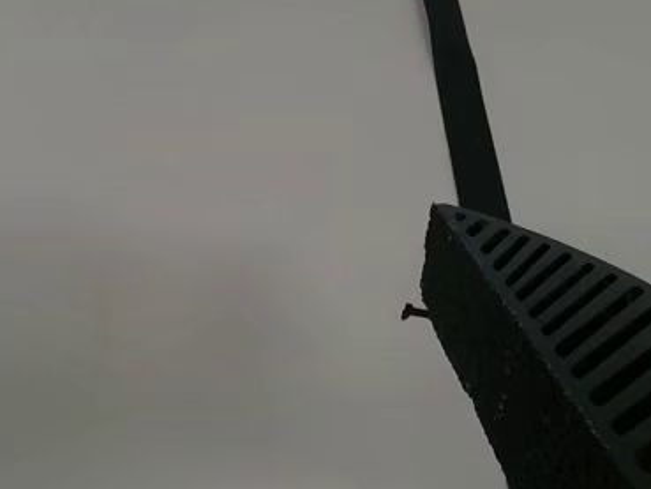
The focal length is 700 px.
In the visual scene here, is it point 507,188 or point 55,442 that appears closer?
point 55,442

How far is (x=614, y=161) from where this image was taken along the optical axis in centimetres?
38.4

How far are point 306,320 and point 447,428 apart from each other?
0.239 feet

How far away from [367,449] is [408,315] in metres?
0.065

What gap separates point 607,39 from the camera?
447mm

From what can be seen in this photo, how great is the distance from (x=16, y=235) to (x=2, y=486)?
4.69 inches

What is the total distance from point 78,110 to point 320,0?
0.174 meters

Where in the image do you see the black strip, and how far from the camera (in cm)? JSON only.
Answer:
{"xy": [452, 50], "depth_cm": 42.6}

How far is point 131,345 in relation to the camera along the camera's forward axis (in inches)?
11.37

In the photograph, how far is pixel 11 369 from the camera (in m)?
0.275

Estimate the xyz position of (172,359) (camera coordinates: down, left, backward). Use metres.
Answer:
(0.048, 0.065, -0.287)

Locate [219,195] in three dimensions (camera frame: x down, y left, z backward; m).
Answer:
(-0.025, 0.053, -0.342)

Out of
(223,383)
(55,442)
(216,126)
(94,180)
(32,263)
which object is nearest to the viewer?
(55,442)

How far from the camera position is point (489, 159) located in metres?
0.375

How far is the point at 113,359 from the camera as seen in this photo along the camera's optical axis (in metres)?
0.284

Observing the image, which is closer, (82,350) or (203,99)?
(82,350)

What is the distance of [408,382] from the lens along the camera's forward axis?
29.5cm

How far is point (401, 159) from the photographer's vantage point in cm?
37.0
